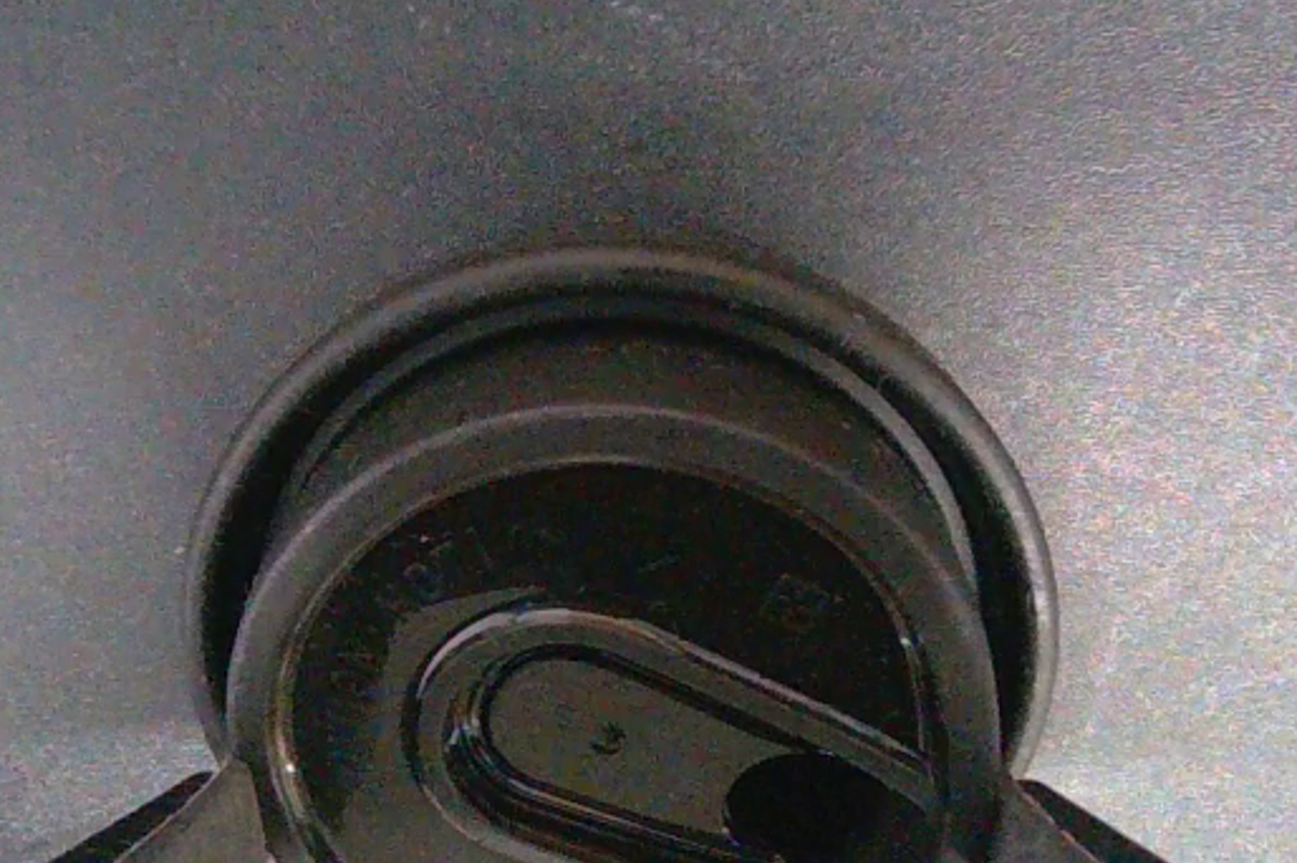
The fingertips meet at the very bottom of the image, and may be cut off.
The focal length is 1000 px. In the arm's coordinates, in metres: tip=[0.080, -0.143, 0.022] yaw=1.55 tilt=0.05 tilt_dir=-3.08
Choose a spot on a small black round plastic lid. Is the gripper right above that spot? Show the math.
Small black round plastic lid: pixel (609, 733)
Where the gripper would land: (617, 814)
Gap right in the picture ≈ -0.001 m
Gap up in the picture ≈ 0.009 m
Picture right, in the arm's axes = (cos(yaw), sin(yaw)) = (cos(1.55), sin(1.55)) = (0.021, 1.000)
Picture up, in the arm's axes = (-sin(yaw), cos(yaw)) = (-1.000, 0.021)
Move = gap right × picture right + gap up × picture up = -0.001 × (0.021, 1.000) + 0.009 × (-1.000, 0.021) = (-0.009, -0.001) m
Goal = tip + move = (0.080, -0.143) + (-0.009, -0.001) = (0.071, -0.144) m
Distance to move = √((-0.009)² + (-0.001)²) = 0.009 m
Lined up (within 0.02 m)? 0.009 < 0.02, so yes
